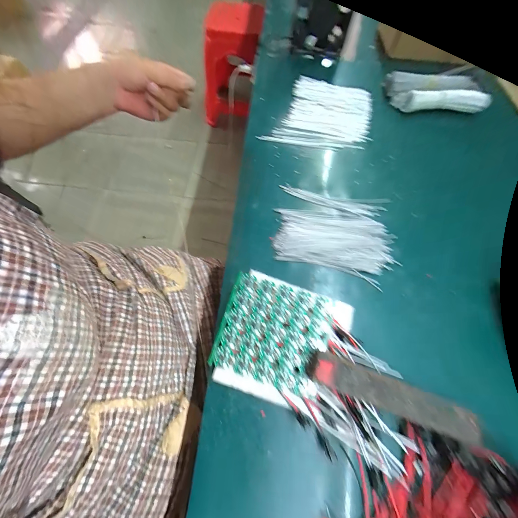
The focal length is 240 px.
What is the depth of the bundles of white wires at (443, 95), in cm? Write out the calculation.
Edge pixels: (383, 90), (491, 97)
Actual span ~ 21.5 cm
Span in pixels = sqrt((491 - 383)**2 + (97 - 90)**2) = 108 px
Distance = focal length * actual span / span in pixels = 240 * 21.5 / 108 = 47.8 cm
